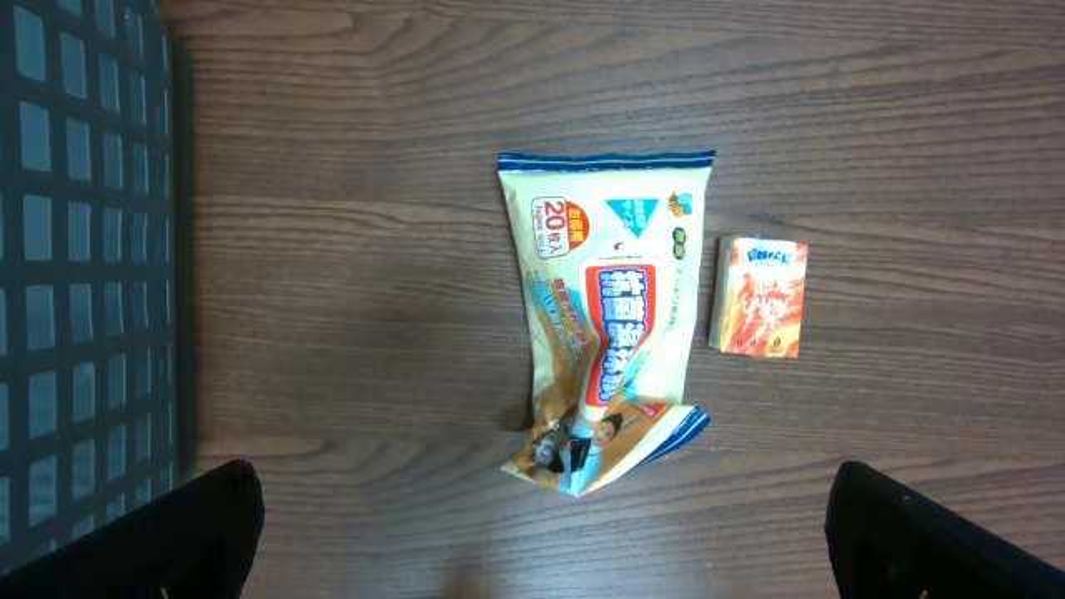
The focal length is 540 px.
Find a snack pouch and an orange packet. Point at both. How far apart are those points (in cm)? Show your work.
Snack pouch: at (604, 208), depth ≈ 32.7 cm
Orange packet: at (756, 323), depth ≈ 34.0 cm
Offset in the image plane ≈ 12.0 cm
Depth offset = 34.0 - 32.7 = 1.3 cm
Distance = sqrt(offset in the image plane^2 + depth offset^2) = sqrt(12.0^2 + 1.3^2) = 12.1 cm
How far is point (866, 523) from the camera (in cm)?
7.8
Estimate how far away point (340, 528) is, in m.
0.369
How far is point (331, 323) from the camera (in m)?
0.361
